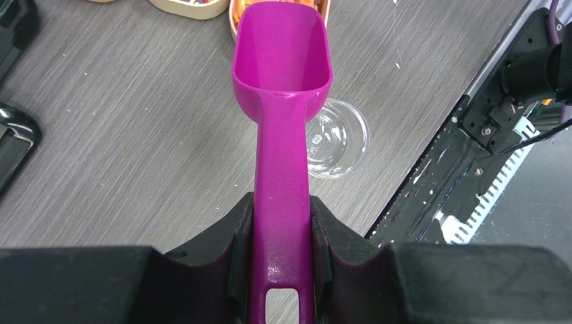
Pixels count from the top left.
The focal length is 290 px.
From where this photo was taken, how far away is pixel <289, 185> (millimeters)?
Approximately 115 millimeters

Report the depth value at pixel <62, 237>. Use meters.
Approximately 0.316 meters

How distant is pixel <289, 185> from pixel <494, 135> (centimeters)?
Approximately 39.4 centimeters

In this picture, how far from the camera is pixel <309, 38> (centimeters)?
Approximately 19.8 centimeters

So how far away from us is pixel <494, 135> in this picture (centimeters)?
Approximately 38.9 centimeters

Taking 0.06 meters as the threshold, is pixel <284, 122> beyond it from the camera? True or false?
True

